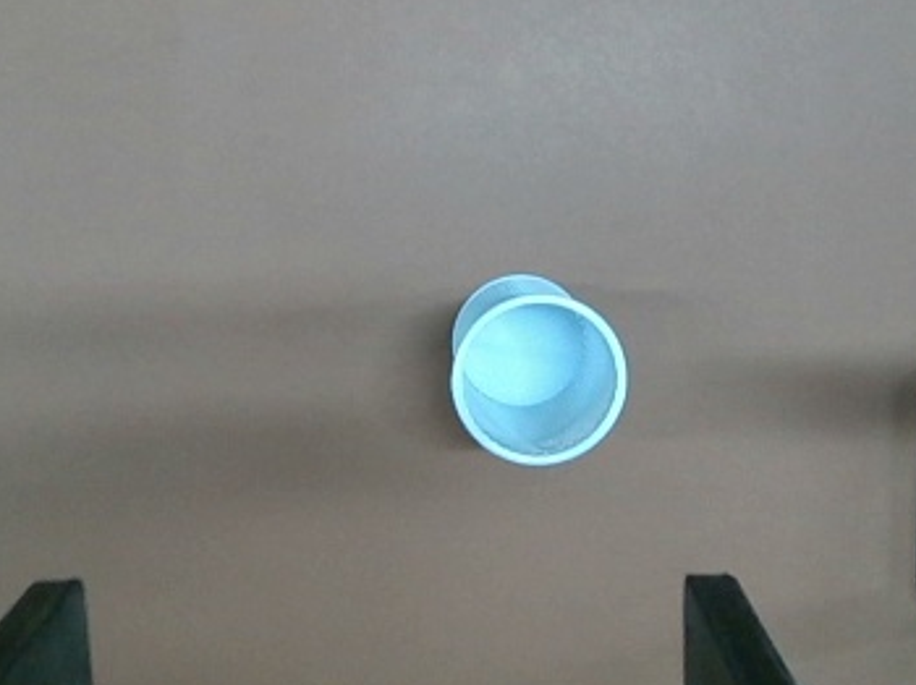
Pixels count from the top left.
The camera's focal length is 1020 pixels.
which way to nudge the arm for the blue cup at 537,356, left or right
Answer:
right
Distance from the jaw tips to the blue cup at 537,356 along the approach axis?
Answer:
42.9 cm
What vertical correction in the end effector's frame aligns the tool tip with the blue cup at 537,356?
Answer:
6.9 cm down
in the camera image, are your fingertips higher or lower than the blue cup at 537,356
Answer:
lower
